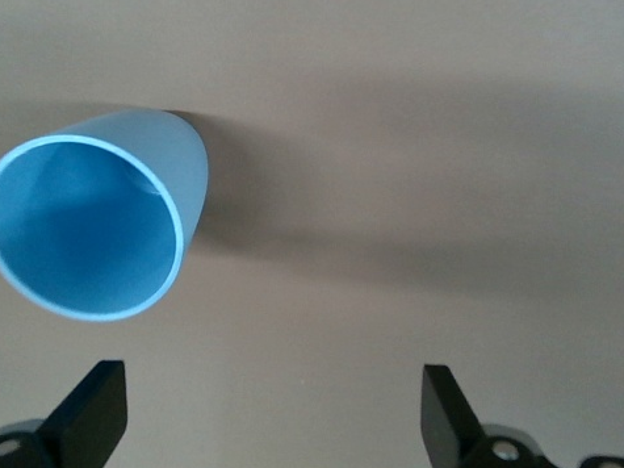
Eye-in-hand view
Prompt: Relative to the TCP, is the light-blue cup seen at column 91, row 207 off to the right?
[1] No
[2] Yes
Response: 1

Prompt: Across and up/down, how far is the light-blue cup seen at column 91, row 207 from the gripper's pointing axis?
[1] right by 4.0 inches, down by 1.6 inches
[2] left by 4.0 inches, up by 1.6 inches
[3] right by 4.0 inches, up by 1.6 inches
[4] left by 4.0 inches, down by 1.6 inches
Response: 2

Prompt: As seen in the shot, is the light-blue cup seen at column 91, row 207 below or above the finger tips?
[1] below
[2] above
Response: 2

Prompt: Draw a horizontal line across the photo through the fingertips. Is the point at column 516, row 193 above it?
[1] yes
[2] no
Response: 1

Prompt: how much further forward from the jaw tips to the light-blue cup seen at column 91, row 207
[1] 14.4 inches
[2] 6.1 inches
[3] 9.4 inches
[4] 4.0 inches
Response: 4

